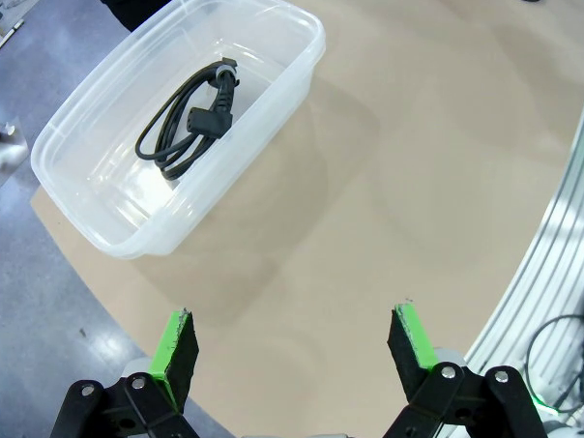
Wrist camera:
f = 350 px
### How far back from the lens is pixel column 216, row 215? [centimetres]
roughly 41 centimetres

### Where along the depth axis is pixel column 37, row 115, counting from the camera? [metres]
roughly 1.59 metres

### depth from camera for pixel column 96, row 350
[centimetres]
roughly 122 centimetres

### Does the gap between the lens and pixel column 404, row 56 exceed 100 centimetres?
no

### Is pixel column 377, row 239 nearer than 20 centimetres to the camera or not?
no

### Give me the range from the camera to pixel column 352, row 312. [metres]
roughly 0.37 metres

